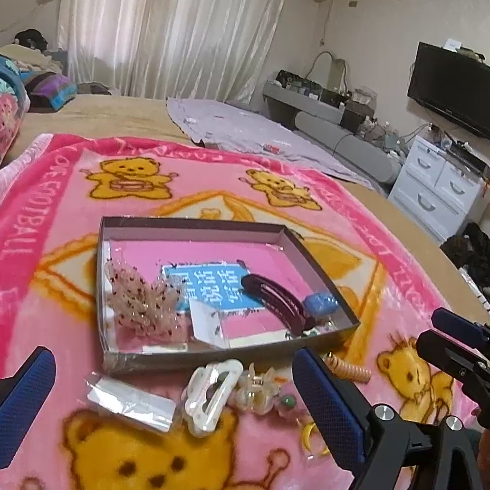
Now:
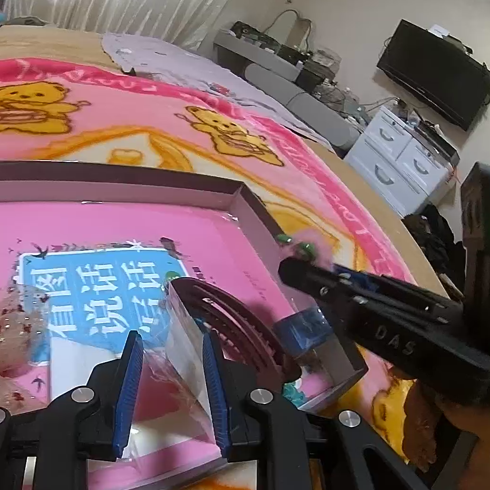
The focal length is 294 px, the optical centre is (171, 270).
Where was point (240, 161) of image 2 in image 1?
[287, 210]
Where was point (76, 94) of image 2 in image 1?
[166, 167]
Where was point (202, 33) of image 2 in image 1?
[251, 86]
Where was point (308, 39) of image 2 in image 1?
[345, 80]
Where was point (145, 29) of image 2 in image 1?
[200, 87]
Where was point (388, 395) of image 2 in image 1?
[393, 354]
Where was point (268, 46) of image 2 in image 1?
[312, 92]
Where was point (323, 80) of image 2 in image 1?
[365, 118]
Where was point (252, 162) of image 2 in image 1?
[296, 210]
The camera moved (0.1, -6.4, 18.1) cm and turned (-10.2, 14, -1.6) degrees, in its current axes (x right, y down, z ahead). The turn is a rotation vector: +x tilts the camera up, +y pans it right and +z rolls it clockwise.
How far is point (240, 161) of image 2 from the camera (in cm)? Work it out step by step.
In image 1: (287, 210)
Lens distortion: too large to triangulate
Depth by eye ≈ 43.8 cm
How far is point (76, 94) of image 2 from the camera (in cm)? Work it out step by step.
In image 1: (166, 167)
Lens distortion: too large to triangulate
Depth by eye ≈ 41.2 cm
